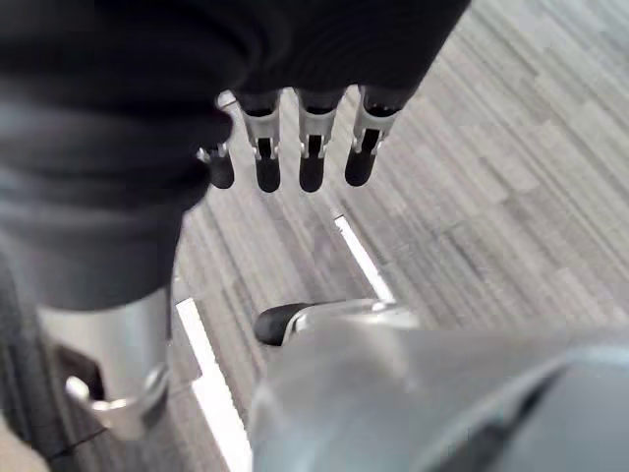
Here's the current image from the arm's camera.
* **sensor-to-spot at pixel (292, 221) distance:** 57.6 centimetres
* **distance from camera to the spot at pixel (324, 193):** 58.7 centimetres
* **range delta the spot at pixel (590, 318) minus the spot at pixel (72, 377):** 43.9 centimetres
* **camera-nearest of the spot at pixel (509, 206) and the spot at pixel (395, 45):** the spot at pixel (395, 45)
* **the spot at pixel (402, 65) depth estimate:** 7.6 centimetres
* **line length the spot at pixel (292, 221) to the spot at pixel (402, 65):** 50.3 centimetres
